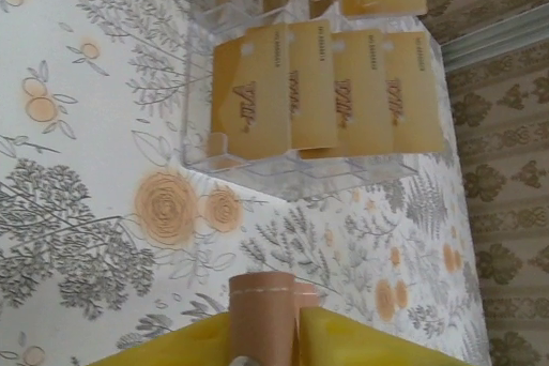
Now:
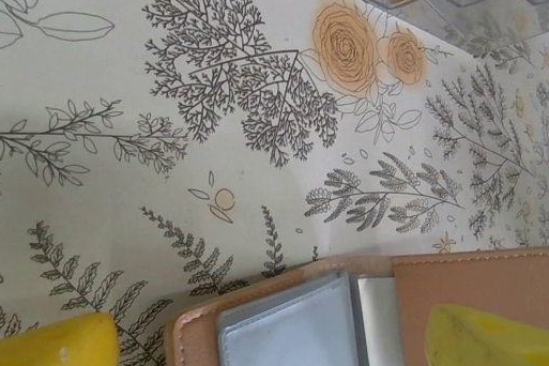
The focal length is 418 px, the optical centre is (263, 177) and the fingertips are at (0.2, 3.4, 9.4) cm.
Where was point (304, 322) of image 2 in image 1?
out of view
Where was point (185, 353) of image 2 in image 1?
out of view
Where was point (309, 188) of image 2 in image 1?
[120, 335]
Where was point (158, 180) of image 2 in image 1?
out of view
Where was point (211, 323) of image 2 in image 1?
out of view
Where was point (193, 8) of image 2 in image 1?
[21, 191]
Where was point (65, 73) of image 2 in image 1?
out of view
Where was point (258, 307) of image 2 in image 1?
out of view
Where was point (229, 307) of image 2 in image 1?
out of view
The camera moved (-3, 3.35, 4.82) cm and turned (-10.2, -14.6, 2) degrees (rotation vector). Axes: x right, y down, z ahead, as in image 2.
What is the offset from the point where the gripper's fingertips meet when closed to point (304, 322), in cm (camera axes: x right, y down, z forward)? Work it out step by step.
In image 1: out of view, so can't triangulate
Estimated depth ≈ 13.1 cm
Right of the camera = (x − centre x) × depth / focal length = (304 − 263) × 13.1 / 418 = 1.3 cm
Down from the camera = (y − centre y) × depth / focal length = (322 − 177) × 13.1 / 418 = 4.5 cm
Offset = (right, down, depth) − fingertips = (1.3, 4.5, 13.1) − (0.2, 3.4, 9.4) = (1.1, 1.1, 3.7) cm
Between the fingers? no
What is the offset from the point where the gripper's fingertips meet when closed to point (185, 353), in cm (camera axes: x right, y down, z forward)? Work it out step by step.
In image 1: out of view, so can't triangulate
Estimated depth ≈ 10.6 cm
Right of the camera = (x − centre x) × depth / focal length = (185 − 263) × 10.6 / 418 = -2.0 cm
Down from the camera = (y − centre y) × depth / focal length = (353 − 177) × 10.6 / 418 = 4.5 cm
Offset = (right, down, depth) − fingertips = (-2.0, 4.5, 10.6) − (0.2, 3.4, 9.4) = (-2.2, 1.1, 1.2) cm
Between the fingers? maybe
